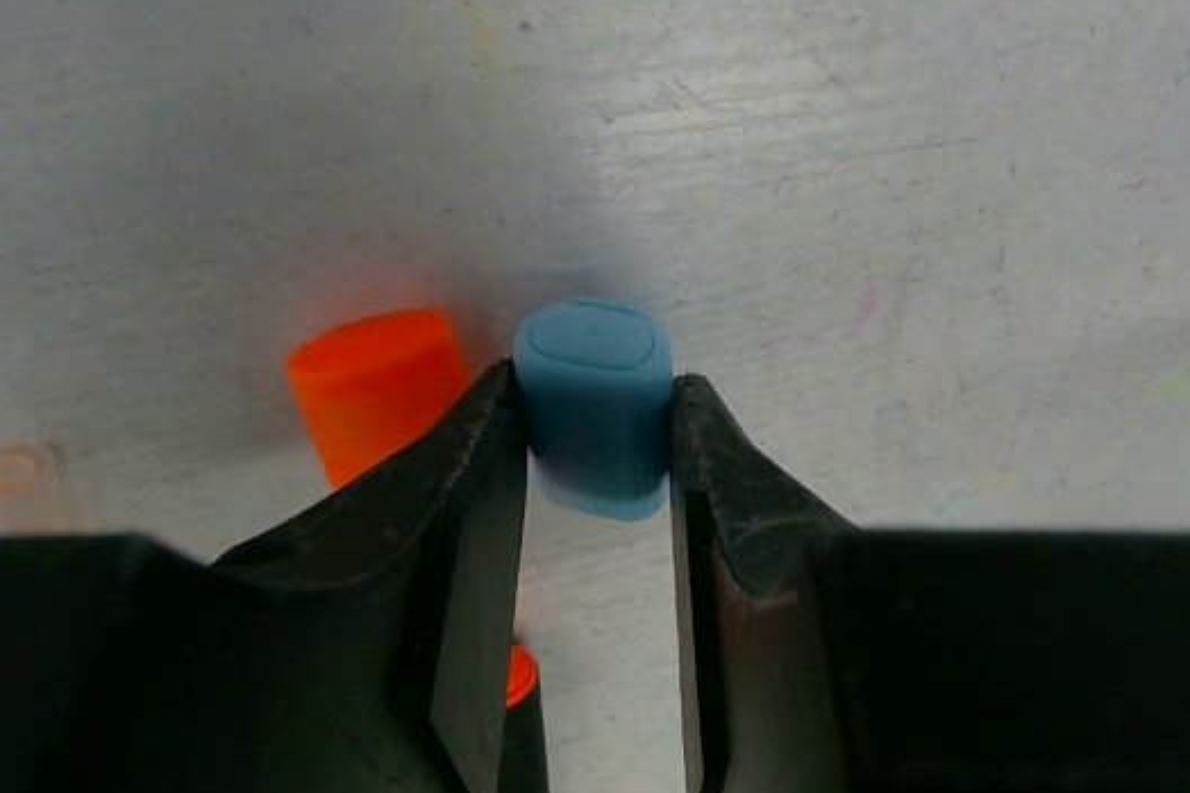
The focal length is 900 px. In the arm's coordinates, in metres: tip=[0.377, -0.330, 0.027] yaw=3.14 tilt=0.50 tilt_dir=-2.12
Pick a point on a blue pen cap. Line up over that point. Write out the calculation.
Blue pen cap: at (593, 360)
Spot straight below the gripper: (602, 390)
Gap right in the picture: about -0.004 m
Gap up in the picture: about 0.014 m
Picture right, in the arm's axes = (cos(yaw), sin(yaw)) = (cos(3.14), sin(3.14)) = (-1.000, 0.002)
Picture up, in the arm's axes = (-sin(yaw), cos(yaw)) = (-0.002, -1.000)
Move = gap right * picture right + gap up * picture up = -0.004 * (-1.000, 0.002) + 0.014 * (-0.002, -1.000) = (0.004, -0.014) m
New position = tip + move = (0.377, -0.330) + (0.004, -0.014) = (0.381, -0.344) m
Length of the move = sqrt(0.004^2 + (-0.014)^2) = 0.015 m
Lined up before moving (within 0.02 m)? 0.015 < 0.02, so yes
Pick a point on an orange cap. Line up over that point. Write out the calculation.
Orange cap: at (375, 378)
Spot straight below the gripper: (602, 390)
Gap right in the picture: about -0.035 m
Gap up in the picture: about 0.009 m
Picture right, in the arm's axes = (cos(yaw), sin(yaw)) = (cos(3.14), sin(3.14)) = (-1.000, 0.002)
Picture up, in the arm's axes = (-sin(yaw), cos(yaw)) = (-0.002, -1.000)
Move = gap right * picture right + gap up * picture up = -0.035 * (-1.000, 0.002) + 0.009 * (-0.002, -1.000) = (0.035, -0.009) m
New position = tip + move = (0.377, -0.330) + (0.035, -0.009) = (0.412, -0.339) m
Length of the move = sqrt(0.035^2 + (-0.009)^2) = 0.036 m
Lined up before moving (within 0.02 m)? 0.036 >= 0.02, so no
